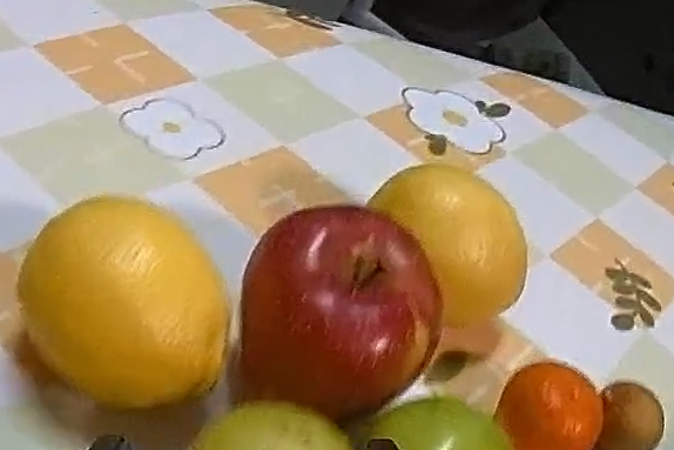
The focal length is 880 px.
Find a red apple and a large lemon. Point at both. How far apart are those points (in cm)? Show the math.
Red apple: at (339, 301), depth ~ 23.7 cm
Large lemon: at (125, 307), depth ~ 23.0 cm
Difference across the image ~ 5.7 cm
Depth difference = 23.7 - 23.0 = 0.7 cm
Straight-line distance = sqrt(difference across the image**2 + depth difference**2) = sqrt(5.7**2 + 0.7**2) = 5.7 cm
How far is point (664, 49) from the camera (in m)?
1.162
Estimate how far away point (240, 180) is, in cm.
35.5
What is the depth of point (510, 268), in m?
0.299
